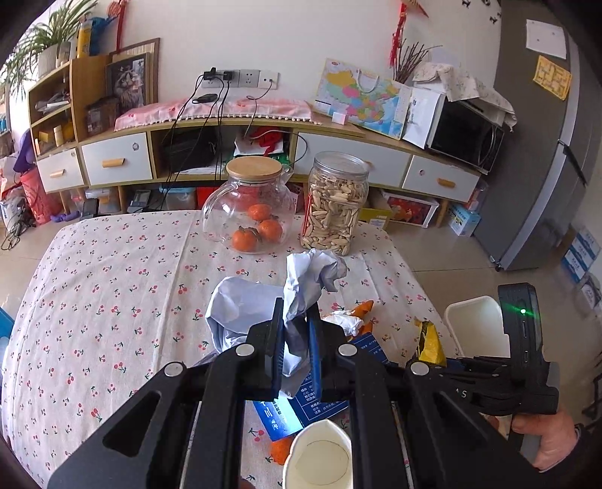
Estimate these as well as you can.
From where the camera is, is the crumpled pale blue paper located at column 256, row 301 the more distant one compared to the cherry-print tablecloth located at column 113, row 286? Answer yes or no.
no
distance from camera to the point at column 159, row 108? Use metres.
About 0.667 metres.
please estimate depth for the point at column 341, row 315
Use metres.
Looks like 0.251 metres.
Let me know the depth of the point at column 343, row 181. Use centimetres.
30.8 centimetres.
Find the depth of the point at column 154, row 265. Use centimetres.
Maybe 31.1 centimetres.
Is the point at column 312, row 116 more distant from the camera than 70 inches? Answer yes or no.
no
